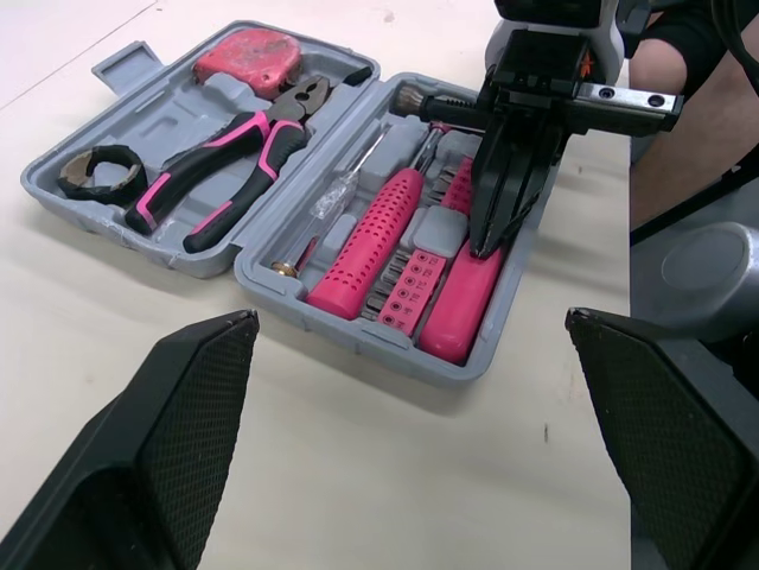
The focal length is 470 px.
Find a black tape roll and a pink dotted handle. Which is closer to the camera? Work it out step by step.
Black tape roll: at (77, 171), depth ≈ 23.2 cm
Pink dotted handle: at (340, 291), depth ≈ 19.4 cm
Compare the depths: 19.4 < 23.2
Answer: pink dotted handle
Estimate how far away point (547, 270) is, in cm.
21.8
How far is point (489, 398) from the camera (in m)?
0.179
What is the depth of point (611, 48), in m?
0.197
